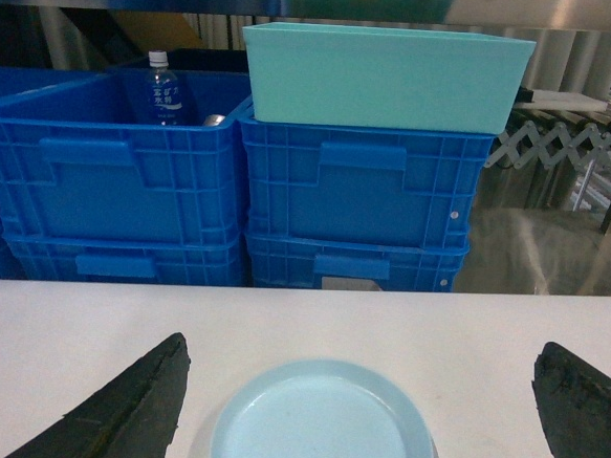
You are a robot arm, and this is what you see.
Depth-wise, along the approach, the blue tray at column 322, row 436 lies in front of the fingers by 6 inches.
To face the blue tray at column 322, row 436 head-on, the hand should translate 0 inches left and 10 inches down.
